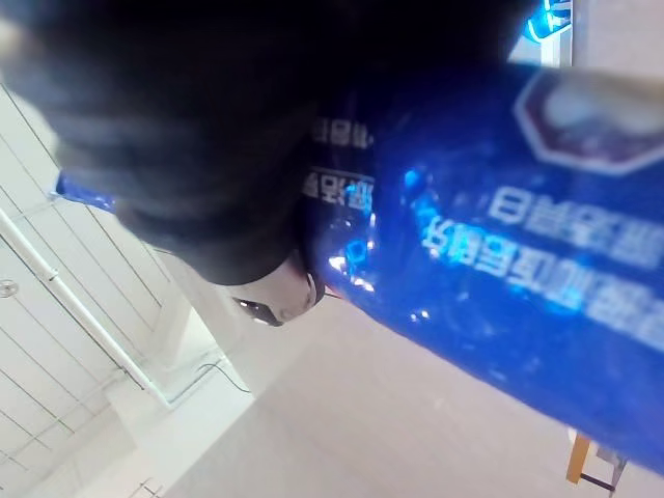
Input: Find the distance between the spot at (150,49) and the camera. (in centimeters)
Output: Roughly 4.0 cm from the viewpoint.
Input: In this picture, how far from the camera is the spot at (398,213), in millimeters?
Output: I'd estimate 67 mm.
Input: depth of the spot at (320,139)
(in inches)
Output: Maybe 3.0 in.
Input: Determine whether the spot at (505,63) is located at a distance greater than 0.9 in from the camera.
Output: yes
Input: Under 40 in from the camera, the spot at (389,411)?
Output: yes
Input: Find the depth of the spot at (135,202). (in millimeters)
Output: Looks like 64 mm.
